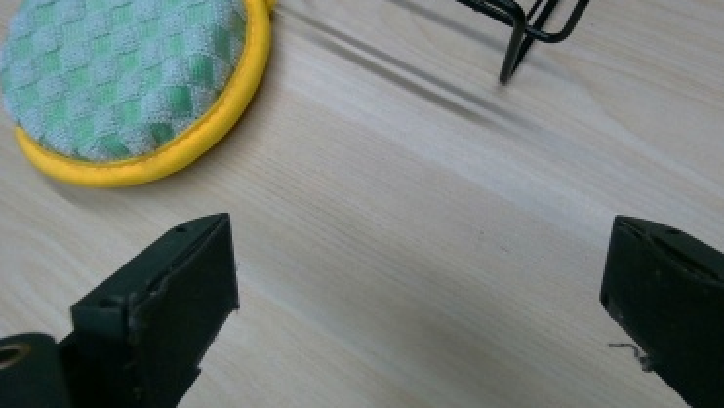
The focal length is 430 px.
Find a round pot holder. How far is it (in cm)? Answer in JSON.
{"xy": [137, 47], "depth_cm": 17.0}
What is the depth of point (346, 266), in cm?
16.6
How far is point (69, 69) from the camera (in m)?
0.170
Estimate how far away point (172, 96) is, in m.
0.162
